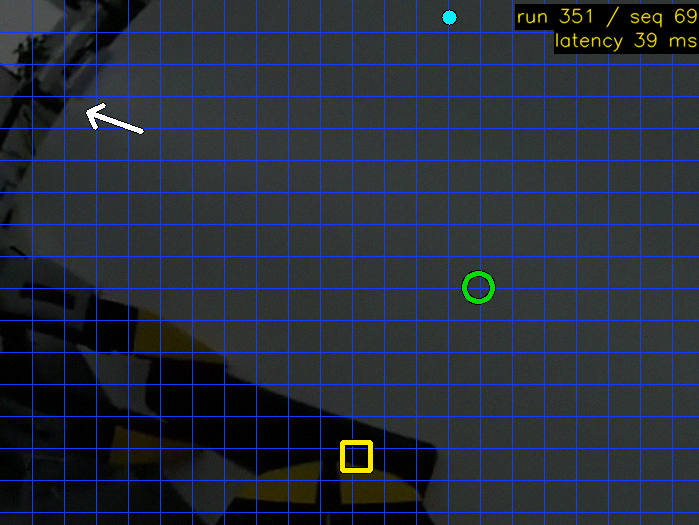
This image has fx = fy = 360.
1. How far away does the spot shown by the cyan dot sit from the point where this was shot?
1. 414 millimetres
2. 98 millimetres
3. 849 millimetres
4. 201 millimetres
4.
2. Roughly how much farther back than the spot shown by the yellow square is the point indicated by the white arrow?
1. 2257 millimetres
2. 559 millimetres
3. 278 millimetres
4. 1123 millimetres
3.
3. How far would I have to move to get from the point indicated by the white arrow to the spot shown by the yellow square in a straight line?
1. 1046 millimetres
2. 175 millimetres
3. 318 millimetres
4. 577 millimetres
4.
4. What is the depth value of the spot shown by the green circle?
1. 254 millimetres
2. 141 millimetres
2.
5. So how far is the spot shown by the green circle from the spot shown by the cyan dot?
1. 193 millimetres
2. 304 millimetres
1.
